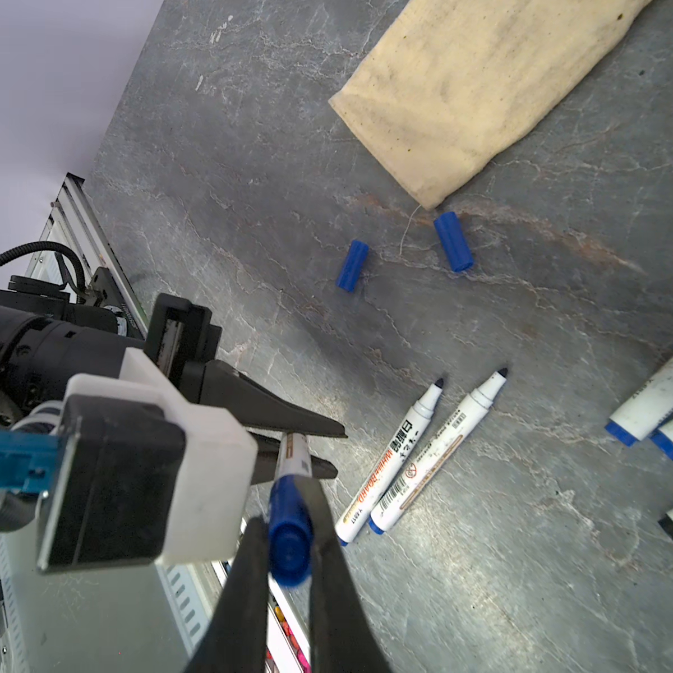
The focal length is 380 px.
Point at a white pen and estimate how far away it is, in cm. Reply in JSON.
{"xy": [470, 412], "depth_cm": 21.5}
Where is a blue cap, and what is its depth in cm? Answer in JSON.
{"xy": [448, 225], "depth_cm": 23.5}
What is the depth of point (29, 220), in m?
0.63
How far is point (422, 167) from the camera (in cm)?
25.0
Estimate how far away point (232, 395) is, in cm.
17.8
